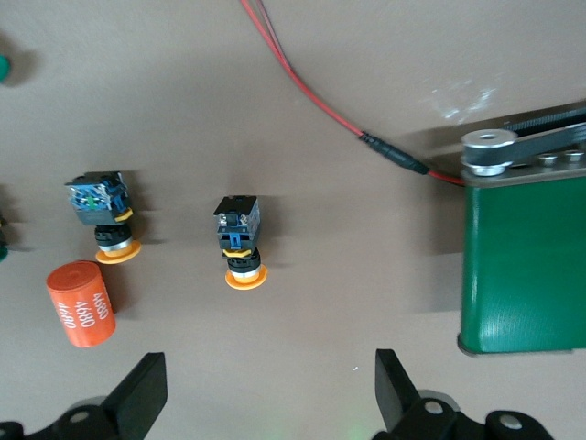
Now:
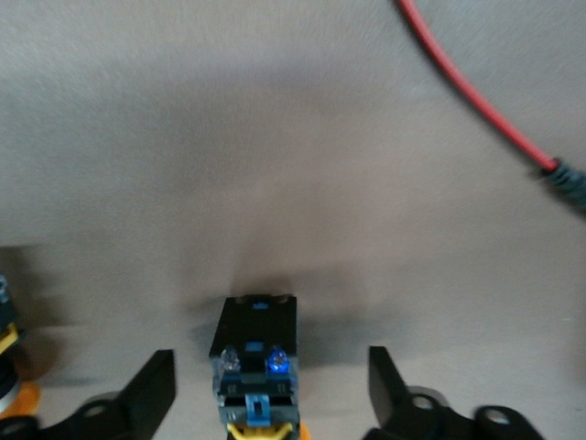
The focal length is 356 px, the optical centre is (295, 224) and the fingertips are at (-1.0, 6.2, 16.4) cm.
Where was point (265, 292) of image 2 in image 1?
[243, 194]
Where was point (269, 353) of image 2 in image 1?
[239, 215]
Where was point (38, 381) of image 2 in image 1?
[139, 240]
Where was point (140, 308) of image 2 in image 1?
[186, 202]
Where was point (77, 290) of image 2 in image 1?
[157, 192]
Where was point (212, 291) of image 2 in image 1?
[219, 194]
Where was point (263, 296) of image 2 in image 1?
[241, 196]
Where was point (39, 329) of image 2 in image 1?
[140, 212]
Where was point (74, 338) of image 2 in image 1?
[155, 217]
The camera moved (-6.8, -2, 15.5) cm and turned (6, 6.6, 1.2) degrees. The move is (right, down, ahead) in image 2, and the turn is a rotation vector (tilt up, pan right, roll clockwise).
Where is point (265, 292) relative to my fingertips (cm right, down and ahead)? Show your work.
Same point in image 1: (243, 194)
Lens distortion: small
Without the rotation = (243, 194) rotated by (-6, -6.6, -1.2) degrees = (200, 233)
Parallax in x = 200 - 265 = -65 px
Pixels from centre = 200 - 295 = -95 px
Depth = (focal length × move right - pixels from centre × move ahead) / parallax = (356 × (-6.8) - (-95) × 15.5) / (-65) = (-2420.8 - (-1472.5)) / (-65) = -948.3 / (-65) = 14.6 cm
Right of the camera = (x - centre x) × depth / focal length = (265 - 295) × 14.6 / 356 = -1.2 cm
Down from the camera = (y - centre y) × depth / focal length = (292 - 224) × 14.6 / 356 = 2.8 cm
From the fingertips = (right, down, depth) - fingertips = (-1.2, 2.8, 14.6) - (-1.0, 6.2, 16.4) = (-0.2, -3.4, -1.8) cm
Between the fingers? no
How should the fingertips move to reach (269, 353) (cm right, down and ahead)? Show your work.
Same point in image 1: (239, 215)
Lens distortion: small
Without the rotation = (239, 215) rotated by (-6, -6.6, -1.2) degrees = (196, 254)
Parallax in y = 254 - 353 = -99 px
Pixels from centre = 254 - 224 = 30 px
Depth = (focal length × move down - pixels from centre × move ahead) / parallax = (356 × (-2) - 30 × 15.5) / (-99) = (-712 - 465) / (-99) = -1177 / (-99) = 11.9 cm
Right of the camera = (x - centre x) × depth / focal length = (269 - 295) × 11.9 / 356 = -0.9 cm
Down from the camera = (y - centre y) × depth / focal length = (353 - 224) × 11.9 / 356 = 4.3 cm
From the fingertips = (right, down, depth) - fingertips = (-0.9, 4.3, 11.9) - (-1.0, 6.2, 16.4) = (0.1, -1.9, -4.5) cm
Between the fingers? no
